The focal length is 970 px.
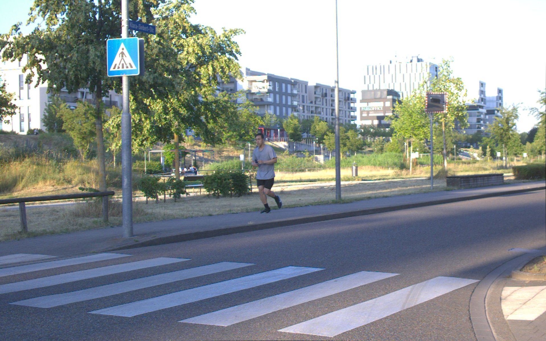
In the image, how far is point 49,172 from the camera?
43526 mm

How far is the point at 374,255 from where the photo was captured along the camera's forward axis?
1418 cm

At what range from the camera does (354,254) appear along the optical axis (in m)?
14.2

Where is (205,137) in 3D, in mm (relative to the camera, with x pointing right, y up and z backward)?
(-2196, 969, -32421)

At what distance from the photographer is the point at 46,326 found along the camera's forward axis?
338 inches

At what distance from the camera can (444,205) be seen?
2601 cm

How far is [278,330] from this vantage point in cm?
834

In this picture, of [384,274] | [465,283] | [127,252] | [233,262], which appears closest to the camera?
[465,283]

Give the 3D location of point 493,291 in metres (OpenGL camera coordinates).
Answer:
(2.45, -1.36, -10.75)

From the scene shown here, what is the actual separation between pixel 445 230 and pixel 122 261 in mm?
7547

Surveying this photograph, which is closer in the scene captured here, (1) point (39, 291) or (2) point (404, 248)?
(1) point (39, 291)

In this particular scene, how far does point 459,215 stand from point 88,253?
35.9 feet

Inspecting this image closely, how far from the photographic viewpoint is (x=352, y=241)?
52.9 ft

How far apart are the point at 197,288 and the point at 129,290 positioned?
75 cm

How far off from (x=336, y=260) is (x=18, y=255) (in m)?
4.57

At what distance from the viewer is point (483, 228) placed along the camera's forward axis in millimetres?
18984

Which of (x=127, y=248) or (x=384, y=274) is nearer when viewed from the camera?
(x=384, y=274)

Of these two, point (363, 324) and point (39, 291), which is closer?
point (363, 324)

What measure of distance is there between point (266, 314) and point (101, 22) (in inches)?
484

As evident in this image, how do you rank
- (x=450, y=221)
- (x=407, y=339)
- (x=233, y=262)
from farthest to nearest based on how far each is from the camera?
(x=450, y=221) → (x=233, y=262) → (x=407, y=339)

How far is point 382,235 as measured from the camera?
683 inches

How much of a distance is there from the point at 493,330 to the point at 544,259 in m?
4.99

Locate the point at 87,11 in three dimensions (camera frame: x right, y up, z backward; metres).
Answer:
(-3.64, 3.05, -19.28)
